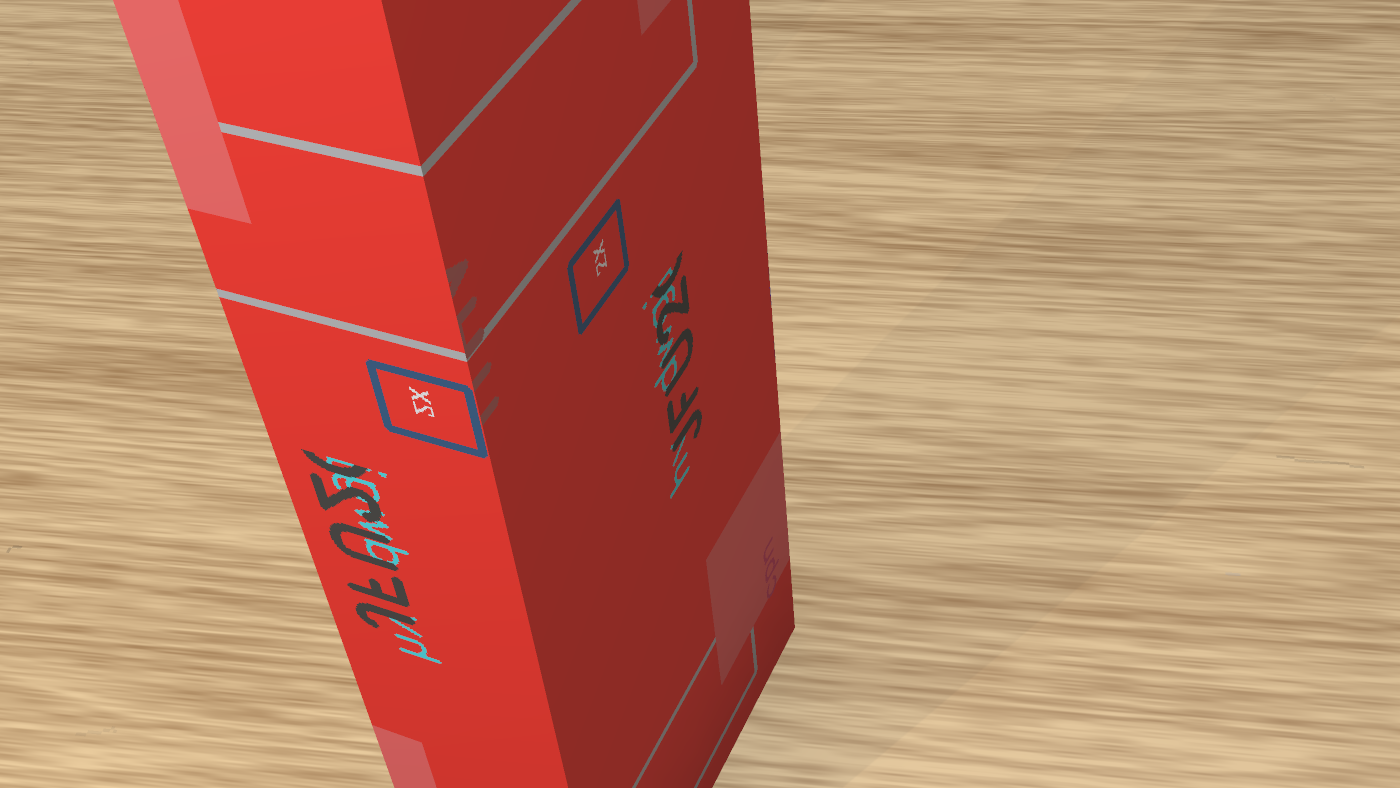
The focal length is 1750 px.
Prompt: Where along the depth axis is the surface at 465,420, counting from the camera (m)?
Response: 0.214 m

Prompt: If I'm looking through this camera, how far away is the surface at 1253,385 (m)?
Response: 0.401 m

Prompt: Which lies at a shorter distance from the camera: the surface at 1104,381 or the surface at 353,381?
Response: the surface at 353,381

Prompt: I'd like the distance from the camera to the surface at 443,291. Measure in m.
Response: 0.199 m

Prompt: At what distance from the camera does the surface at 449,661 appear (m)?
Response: 0.256 m

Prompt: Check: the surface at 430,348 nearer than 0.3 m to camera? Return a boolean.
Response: true

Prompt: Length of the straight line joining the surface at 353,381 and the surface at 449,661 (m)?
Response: 0.056 m

